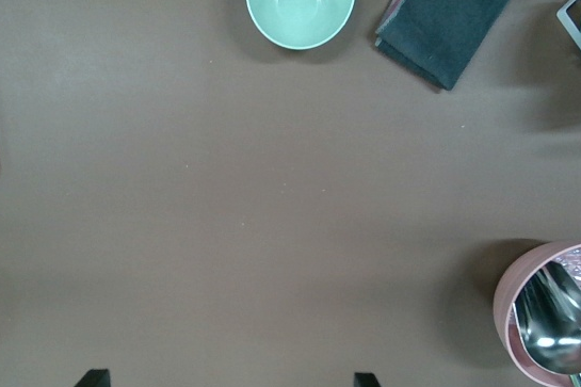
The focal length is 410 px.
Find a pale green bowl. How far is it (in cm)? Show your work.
Pixel: (299, 11)
Endpoints: (249, 12), (351, 12)
Span in pixels = 351 - 249 = 102 px
True span ≈ 11.3 cm
Distance from the camera = focal length * true span / span in pixels = 410 * 11.3 / 102 = 45.4 cm
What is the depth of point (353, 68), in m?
0.513
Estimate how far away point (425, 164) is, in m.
0.542
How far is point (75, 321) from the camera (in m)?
0.606
